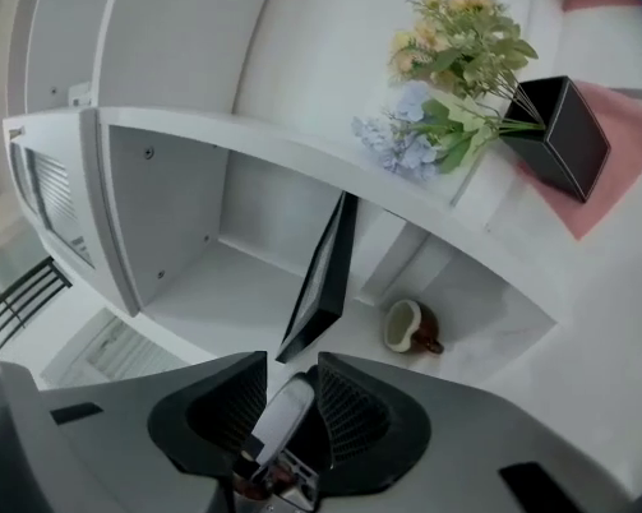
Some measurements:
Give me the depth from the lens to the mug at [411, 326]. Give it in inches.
Approximately 12 in.
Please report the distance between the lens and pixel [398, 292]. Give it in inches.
About 17 in.
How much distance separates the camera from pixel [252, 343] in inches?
About 10 in.
